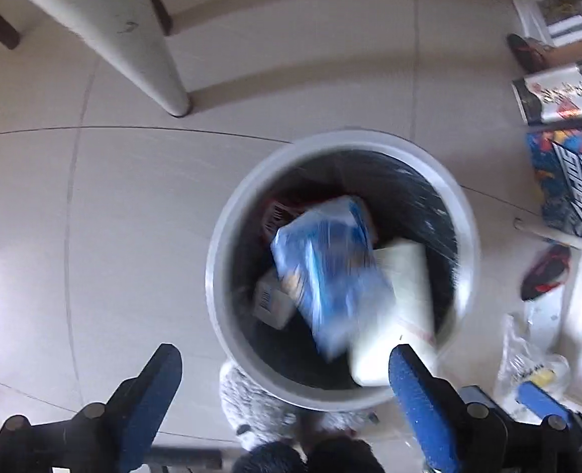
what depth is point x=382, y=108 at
Its depth is about 0.521 metres.
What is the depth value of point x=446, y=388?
Point x=446, y=388 sits about 0.091 metres away.
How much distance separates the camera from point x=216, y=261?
About 0.235 metres.
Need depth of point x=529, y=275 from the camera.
Around 0.616 metres.
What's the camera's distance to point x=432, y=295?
Roughly 0.307 metres.
